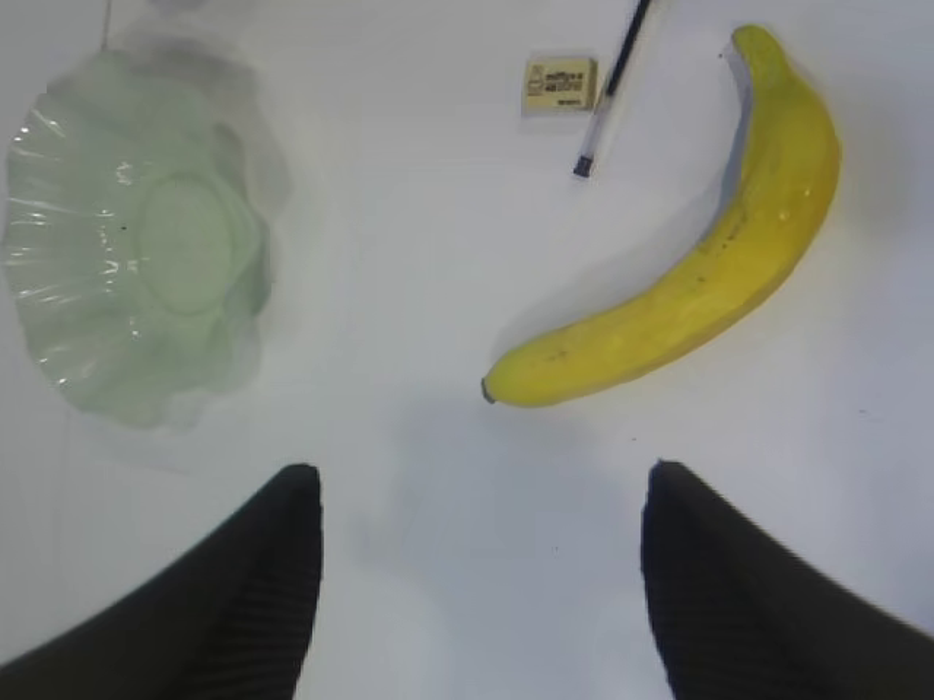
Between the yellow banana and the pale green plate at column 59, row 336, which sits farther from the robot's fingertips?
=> the pale green plate
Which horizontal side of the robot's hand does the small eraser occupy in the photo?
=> right
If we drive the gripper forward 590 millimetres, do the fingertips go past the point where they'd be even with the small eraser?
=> yes
